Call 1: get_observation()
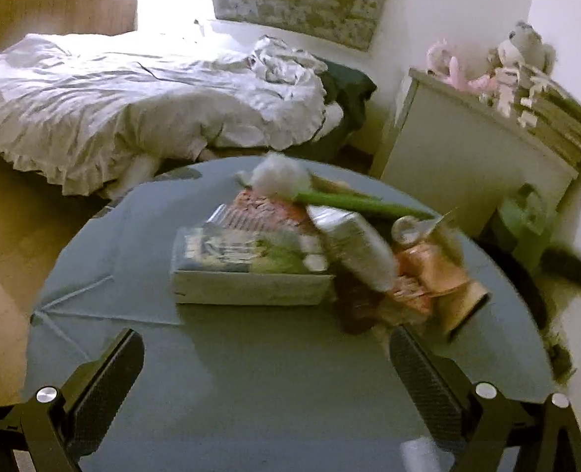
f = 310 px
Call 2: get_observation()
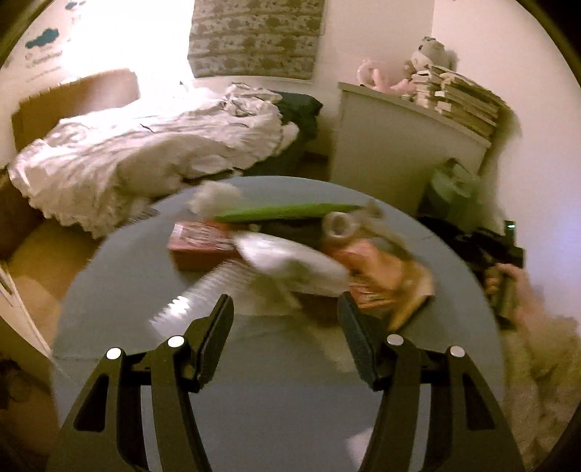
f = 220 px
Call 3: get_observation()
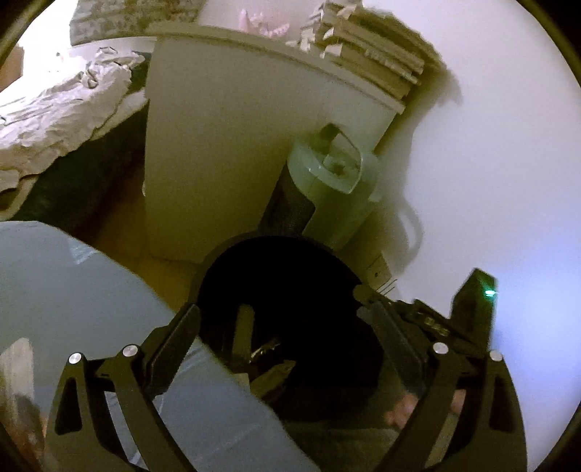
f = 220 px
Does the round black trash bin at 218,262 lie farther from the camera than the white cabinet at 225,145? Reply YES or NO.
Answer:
NO
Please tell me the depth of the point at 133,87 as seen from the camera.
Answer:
0.690 m
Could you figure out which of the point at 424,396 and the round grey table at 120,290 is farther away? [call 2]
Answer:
the round grey table at 120,290
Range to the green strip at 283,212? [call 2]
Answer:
0.216 m
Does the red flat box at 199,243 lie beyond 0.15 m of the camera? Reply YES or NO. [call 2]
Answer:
YES
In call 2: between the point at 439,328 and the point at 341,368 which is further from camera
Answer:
the point at 439,328
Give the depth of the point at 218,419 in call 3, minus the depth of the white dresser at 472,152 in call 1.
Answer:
-0.608 m
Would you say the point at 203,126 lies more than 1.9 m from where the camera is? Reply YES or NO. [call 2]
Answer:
NO
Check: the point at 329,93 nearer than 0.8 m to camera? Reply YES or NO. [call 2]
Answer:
NO
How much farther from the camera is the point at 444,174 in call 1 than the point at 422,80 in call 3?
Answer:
0.398 m
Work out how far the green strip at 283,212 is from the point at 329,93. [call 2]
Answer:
1.792 m
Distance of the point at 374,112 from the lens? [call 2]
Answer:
0.582 m
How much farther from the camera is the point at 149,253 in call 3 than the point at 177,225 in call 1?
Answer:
0.442 m
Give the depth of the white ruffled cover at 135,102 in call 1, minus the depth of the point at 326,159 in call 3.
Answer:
0.140 m
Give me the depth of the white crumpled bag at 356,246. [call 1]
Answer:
0.219 m
